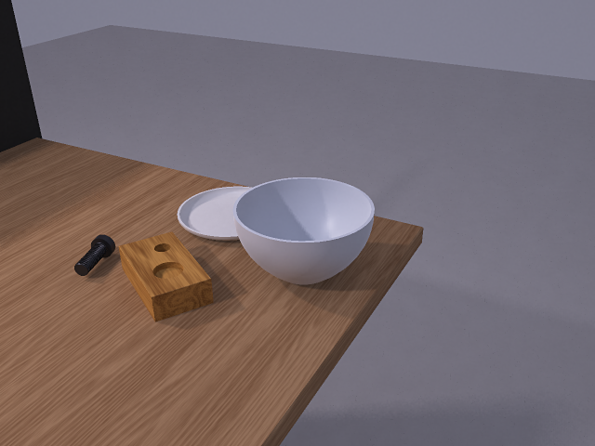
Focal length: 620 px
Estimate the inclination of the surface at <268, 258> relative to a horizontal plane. 73 deg
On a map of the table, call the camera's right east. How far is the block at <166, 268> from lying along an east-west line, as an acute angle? 60 deg
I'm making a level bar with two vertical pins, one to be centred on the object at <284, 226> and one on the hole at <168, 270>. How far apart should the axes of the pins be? 17.7 cm
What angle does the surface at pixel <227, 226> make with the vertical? 90 deg
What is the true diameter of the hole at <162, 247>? 2.1 cm
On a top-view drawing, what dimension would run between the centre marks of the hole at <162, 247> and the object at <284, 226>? 18.5 cm
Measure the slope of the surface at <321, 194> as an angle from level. 79 deg
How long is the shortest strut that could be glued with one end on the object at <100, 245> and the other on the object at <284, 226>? 18.4 cm
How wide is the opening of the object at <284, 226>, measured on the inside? 17.0 cm
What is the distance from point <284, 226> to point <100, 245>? 25.1 cm
